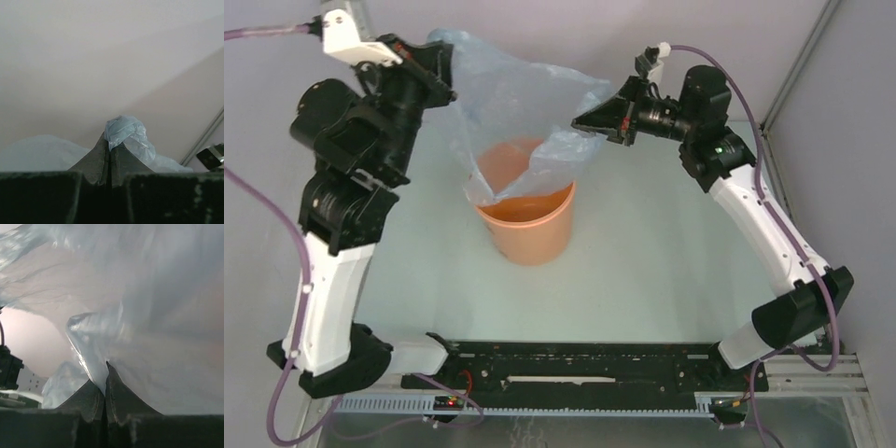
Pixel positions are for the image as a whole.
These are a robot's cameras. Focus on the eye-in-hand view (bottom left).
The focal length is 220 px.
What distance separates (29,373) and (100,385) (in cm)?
41.3

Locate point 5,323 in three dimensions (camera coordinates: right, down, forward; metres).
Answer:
(-0.373, -0.045, 0.764)

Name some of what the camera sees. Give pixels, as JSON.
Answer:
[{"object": "film", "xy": [196, 331]}]

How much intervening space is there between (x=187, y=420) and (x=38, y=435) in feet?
0.07

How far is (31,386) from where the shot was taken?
47.2 cm

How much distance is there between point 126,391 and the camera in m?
0.09

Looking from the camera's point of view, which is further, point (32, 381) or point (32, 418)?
point (32, 381)

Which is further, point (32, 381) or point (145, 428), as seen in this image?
point (32, 381)

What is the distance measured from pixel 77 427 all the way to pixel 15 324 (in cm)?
81.2

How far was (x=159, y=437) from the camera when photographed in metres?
0.03

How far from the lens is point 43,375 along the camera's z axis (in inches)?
35.17

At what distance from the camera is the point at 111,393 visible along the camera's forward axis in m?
0.09

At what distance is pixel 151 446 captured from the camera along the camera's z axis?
0.03 meters

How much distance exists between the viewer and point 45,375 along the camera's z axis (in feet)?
2.93

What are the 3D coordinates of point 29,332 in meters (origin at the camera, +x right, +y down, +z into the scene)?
(-0.298, -0.013, 0.792)

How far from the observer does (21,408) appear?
2.535 ft
